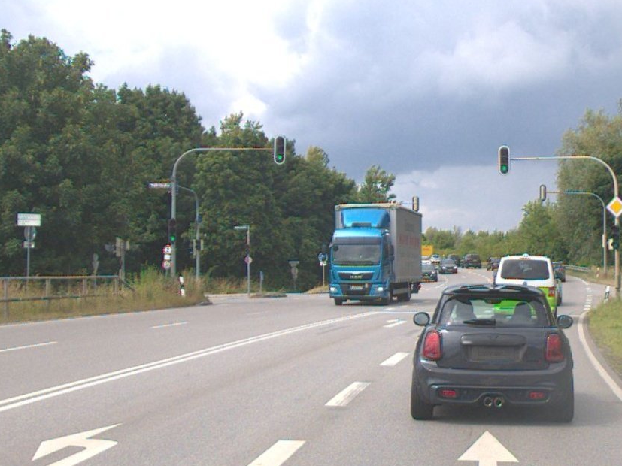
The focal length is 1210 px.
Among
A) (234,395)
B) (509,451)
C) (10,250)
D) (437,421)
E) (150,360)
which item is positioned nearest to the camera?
(509,451)

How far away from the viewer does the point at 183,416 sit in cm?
1301

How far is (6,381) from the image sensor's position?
55.5 feet

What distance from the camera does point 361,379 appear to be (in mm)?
17424

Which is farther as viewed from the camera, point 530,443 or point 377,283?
point 377,283

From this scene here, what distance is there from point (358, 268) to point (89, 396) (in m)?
34.8

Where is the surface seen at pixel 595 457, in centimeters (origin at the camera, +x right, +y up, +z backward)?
(241, -182, -1010)

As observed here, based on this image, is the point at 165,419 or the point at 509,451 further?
the point at 165,419

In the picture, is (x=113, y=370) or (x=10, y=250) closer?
(x=113, y=370)

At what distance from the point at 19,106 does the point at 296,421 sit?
38.2m

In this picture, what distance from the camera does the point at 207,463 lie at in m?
9.98

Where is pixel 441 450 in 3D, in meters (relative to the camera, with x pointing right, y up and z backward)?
(1.15, -1.83, -10.63)

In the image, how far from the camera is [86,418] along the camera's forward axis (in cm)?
1297

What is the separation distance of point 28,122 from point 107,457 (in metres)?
45.2

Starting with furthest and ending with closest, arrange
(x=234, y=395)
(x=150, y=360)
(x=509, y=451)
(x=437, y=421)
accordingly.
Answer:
(x=150, y=360), (x=234, y=395), (x=437, y=421), (x=509, y=451)

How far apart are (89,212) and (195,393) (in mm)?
35711

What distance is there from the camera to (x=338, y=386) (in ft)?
53.4

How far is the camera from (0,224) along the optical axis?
47881 mm

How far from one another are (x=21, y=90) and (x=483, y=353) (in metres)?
42.4

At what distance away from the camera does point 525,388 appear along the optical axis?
11916 millimetres

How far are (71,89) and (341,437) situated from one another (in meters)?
42.0

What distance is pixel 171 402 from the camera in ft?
47.0

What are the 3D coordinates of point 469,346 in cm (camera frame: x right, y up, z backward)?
(154, -106, -1173)
